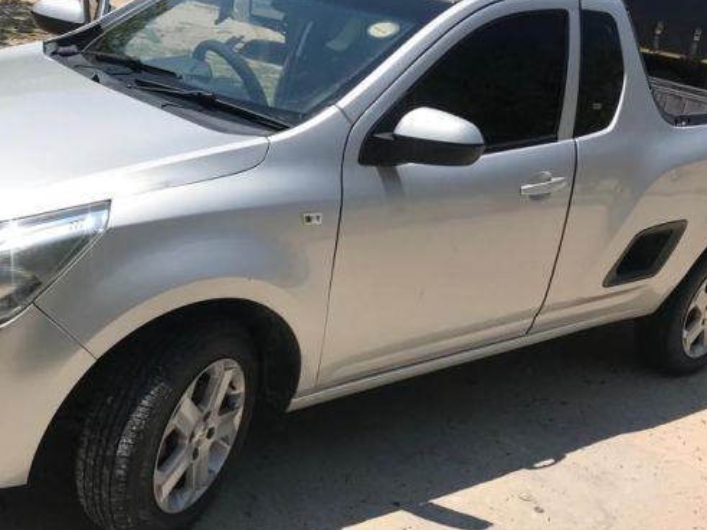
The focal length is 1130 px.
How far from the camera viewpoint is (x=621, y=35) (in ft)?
15.3

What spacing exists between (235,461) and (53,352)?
0.93 m

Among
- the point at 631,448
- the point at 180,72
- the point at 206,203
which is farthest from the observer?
the point at 631,448

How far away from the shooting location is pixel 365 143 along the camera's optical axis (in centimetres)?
360

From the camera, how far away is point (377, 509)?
396 centimetres

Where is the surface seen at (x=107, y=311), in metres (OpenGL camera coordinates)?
(-0.65, -0.12, -2.96)

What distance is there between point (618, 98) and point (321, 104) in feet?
5.01

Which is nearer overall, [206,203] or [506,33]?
[206,203]

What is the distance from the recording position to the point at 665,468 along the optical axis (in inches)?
186

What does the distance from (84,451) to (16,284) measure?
58cm

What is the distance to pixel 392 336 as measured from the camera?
390 centimetres

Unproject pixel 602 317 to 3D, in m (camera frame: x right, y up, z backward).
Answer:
(1.08, -0.23, -4.96)

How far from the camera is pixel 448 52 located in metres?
3.89

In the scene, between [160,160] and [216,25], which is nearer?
[160,160]

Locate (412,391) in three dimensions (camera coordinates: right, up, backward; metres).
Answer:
(0.26, -0.55, -4.98)

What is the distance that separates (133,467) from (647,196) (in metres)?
2.55

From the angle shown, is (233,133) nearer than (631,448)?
Yes

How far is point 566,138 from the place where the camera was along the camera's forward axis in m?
4.34

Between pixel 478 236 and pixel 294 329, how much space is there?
856mm

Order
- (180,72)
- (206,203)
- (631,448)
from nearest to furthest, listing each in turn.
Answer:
(206,203) < (180,72) < (631,448)

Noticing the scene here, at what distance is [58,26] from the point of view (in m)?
4.78

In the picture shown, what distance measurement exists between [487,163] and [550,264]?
1.95 ft

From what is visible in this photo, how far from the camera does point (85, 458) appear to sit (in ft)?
10.4
